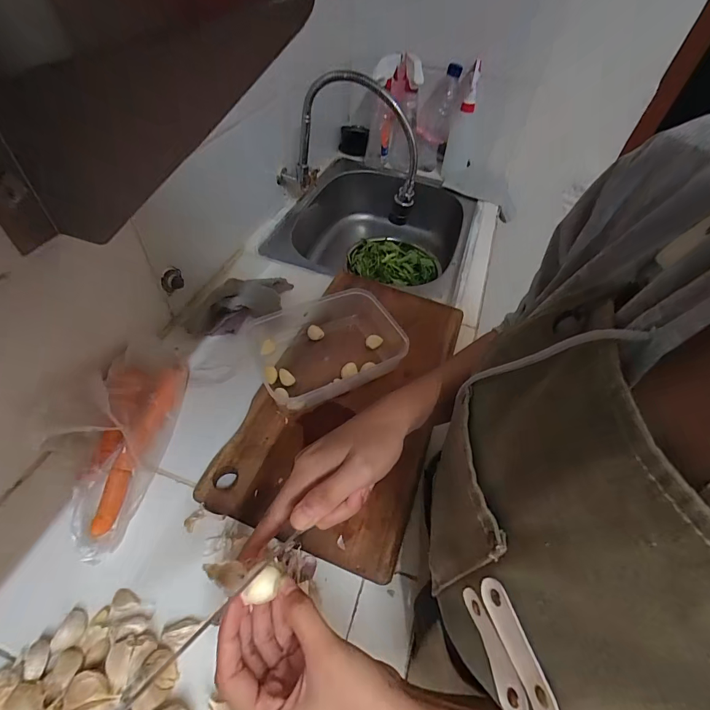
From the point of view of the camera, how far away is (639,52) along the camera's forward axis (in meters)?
0.92

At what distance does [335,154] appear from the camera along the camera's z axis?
1.02 metres

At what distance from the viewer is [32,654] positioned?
0.31 meters

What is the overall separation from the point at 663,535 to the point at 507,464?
8.2cm

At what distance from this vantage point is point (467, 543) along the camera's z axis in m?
0.24

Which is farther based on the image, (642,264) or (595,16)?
(595,16)

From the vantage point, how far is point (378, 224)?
3.487 feet

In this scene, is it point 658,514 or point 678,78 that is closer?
point 658,514

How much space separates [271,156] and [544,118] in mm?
708

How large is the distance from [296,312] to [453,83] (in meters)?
0.72

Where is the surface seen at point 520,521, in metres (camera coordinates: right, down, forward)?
(0.091, 0.092, 0.202)

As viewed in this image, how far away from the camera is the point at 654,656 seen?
0.483 ft

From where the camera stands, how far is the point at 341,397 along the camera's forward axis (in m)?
0.48

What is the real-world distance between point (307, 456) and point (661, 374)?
0.22 metres

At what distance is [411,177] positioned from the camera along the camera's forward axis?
679 mm

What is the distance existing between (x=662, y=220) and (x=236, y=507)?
1.398ft

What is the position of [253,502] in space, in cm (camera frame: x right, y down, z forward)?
(-10.9, 15.7, 39.2)

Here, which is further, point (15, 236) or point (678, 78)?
point (678, 78)

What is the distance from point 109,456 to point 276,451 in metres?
0.19

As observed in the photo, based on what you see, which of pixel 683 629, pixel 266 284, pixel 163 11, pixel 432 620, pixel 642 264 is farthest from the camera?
pixel 266 284

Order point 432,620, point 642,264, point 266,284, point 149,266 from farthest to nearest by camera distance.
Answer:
point 266,284, point 149,266, point 432,620, point 642,264

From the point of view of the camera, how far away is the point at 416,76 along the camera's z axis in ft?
2.75

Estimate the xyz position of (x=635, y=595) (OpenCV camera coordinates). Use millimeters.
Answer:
(116, 99, 151)
